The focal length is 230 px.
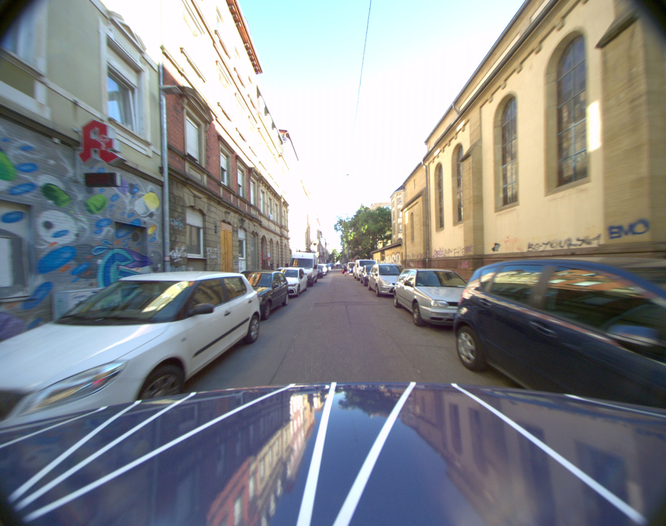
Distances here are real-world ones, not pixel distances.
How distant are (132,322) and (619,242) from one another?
9.65 m

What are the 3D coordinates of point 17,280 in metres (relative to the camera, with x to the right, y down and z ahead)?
(-5.82, 0.28, 4.30)

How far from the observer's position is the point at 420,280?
254 inches

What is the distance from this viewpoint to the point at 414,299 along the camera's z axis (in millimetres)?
5967

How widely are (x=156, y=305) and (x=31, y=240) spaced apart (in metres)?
3.14

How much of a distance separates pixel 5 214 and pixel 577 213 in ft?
42.1

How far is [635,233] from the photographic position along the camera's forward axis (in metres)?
4.86

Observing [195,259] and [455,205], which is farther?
[455,205]

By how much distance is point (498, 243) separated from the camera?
9.69 meters

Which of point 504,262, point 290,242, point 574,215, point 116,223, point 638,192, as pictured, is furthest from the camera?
point 290,242

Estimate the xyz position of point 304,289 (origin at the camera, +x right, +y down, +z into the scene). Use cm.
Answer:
(-175, 141, 1368)

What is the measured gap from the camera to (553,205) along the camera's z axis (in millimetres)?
7234

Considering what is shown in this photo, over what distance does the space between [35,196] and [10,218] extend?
1.83ft

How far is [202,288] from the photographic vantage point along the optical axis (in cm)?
350

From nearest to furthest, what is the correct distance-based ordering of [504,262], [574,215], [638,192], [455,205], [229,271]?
[638,192], [574,215], [504,262], [229,271], [455,205]

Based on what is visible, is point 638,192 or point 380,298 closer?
point 638,192

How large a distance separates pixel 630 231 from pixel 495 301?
186 inches

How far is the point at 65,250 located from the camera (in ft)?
16.3

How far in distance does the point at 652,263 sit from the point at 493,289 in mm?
4304

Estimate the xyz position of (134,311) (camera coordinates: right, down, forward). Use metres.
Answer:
(-3.14, 0.72, 3.68)

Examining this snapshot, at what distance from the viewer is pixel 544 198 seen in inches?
297

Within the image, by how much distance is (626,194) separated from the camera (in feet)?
16.4

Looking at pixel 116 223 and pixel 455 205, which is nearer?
pixel 116 223
